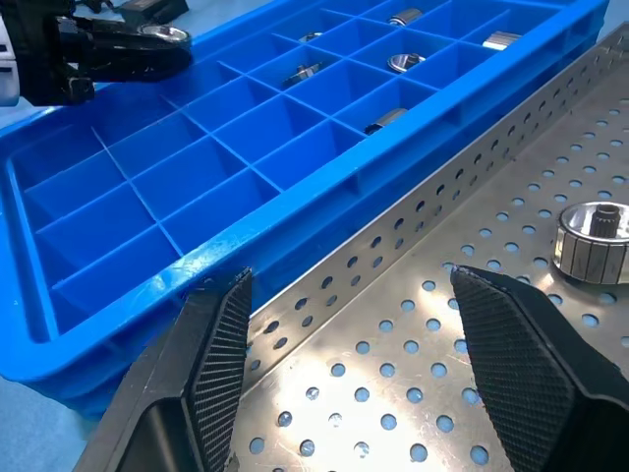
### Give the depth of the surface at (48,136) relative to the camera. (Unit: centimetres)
26.7 cm

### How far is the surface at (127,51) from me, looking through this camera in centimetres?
24.4 cm

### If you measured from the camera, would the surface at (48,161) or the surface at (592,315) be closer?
The surface at (592,315)

